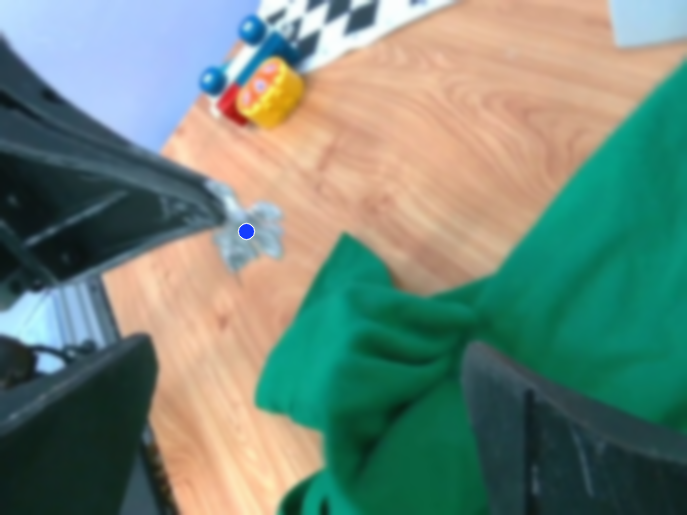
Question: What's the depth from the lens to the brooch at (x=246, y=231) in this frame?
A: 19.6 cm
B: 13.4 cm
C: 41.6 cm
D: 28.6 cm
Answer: A: 19.6 cm

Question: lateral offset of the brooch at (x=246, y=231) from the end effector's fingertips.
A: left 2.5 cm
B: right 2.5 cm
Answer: A: left 2.5 cm

